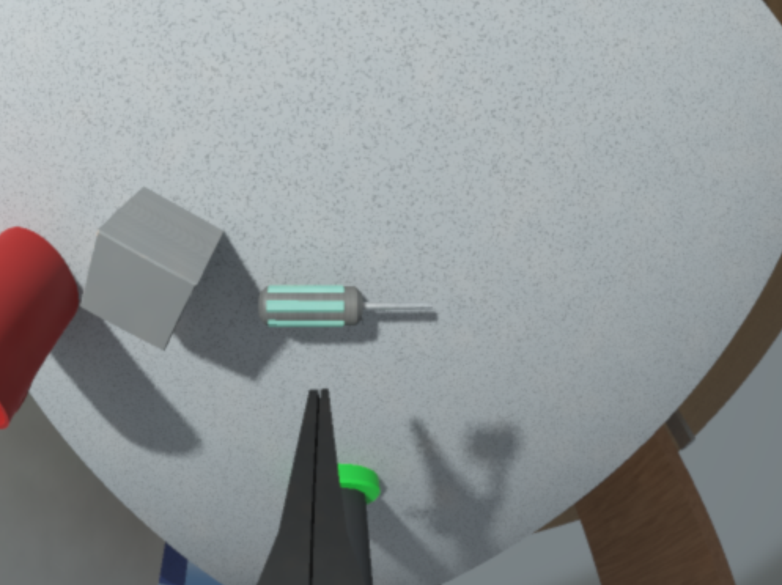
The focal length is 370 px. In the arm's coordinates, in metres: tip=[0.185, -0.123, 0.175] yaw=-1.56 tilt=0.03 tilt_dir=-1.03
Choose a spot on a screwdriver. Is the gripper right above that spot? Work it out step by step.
Screwdriver: pixel (320, 305)
Spot straight below the gripper: (322, 248)
Offset right in the image ≈ -0.002 m
Offset up in the image ≈ -0.022 m
Image right, in the arm's axes = (cos(yaw), sin(yaw)) = (cos(-1.56), sin(-1.56)) = (0.011, -1.000)
Image up, in the arm's axes = (-sin(yaw), cos(yaw)) = (1.000, 0.011)
Move = offset right * image right + offset up * image up = -0.002 * (0.011, -1.000) + (-0.022) * (1.000, 0.011) = (-0.022, 0.002) m
New position = tip + move = (0.185, -0.123) + (-0.022, 0.002) = (0.163, -0.121) m
Length of the move = sqrt((-0.022)^2 + 0.002^2) = 0.022 m
Lined up (within 0.02 m)? 0.022 >= 0.02, so no
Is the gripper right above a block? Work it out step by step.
Block: pixel (148, 266)
Spot straight below the gripper: (322, 248)
Offset right in the image ≈ -0.070 m
Offset up in the image ≈ 0.026 m, ignoring height (the point only appears below the landing spot because of the viewpoint)
Image right, in the arm's axes = (cos(yaw), sin(yaw)) = (cos(-1.56), sin(-1.56)) = (0.011, -1.000)
Image up, in the arm's axes = (-sin(yaw), cos(yaw)) = (1.000, 0.011)
Move = offset right * image right + offset up * image up = -0.070 * (0.011, -1.000) + 0.026 * (1.000, 0.011) = (0.025, 0.070) m
New position = tip + move = (0.185, -0.123) + (0.025, 0.070) = (0.210, -0.053) m
Length of the move = sqrt(0.025^2 + 0.070^2) = 0.074 m
Lined up (within 0.02 m)? 0.074 >= 0.02, so no
